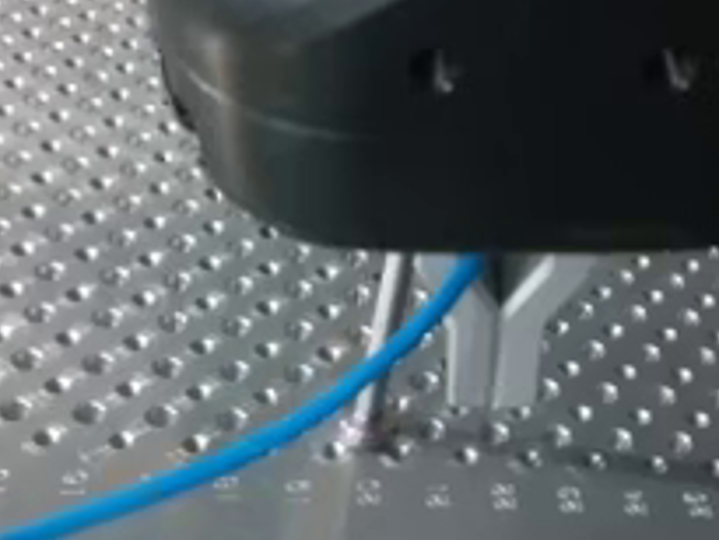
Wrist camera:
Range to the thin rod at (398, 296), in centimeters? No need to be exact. Around 28cm
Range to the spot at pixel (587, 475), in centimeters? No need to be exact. Around 31cm
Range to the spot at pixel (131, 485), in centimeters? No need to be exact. Around 29cm
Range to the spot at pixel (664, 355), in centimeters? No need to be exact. Around 36cm
